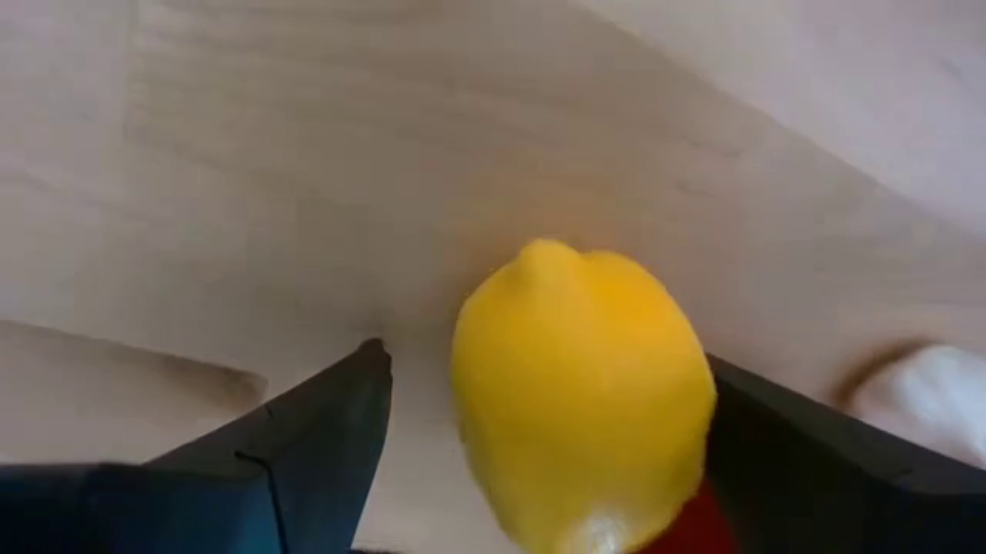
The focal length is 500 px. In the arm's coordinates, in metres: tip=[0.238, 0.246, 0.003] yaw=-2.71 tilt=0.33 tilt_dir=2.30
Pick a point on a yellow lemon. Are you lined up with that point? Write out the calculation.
Yellow lemon: at (583, 391)
Going straight down, the gripper lands at: (542, 364)
Error right in the picture ≈ 0.000 m
Error up in the picture ≈ 0.022 m (as if seen from straight overhead; perspective puts the point's pixel below the landing spot)
Picture right, in the arm's axes = (cos(yaw), sin(yaw)) = (cos(-2.71), sin(-2.71)) = (-0.908, -0.418)
Picture up, in the arm's axes = (-sin(yaw), cos(yaw)) = (0.418, -0.908)
Move = error right * picture right + error up * picture up = 0.000 * (-0.908, -0.418) + 0.022 * (0.418, -0.908) = (0.009, -0.020) m
Target = tip + move = (0.238, 0.246) + (0.009, -0.020) = (0.247, 0.226) m
Distance to move = sqrt(0.009^2 + (-0.020)^2) = 0.022 m
Lined up (within 0.02 m)? 0.022 >= 0.02, so no
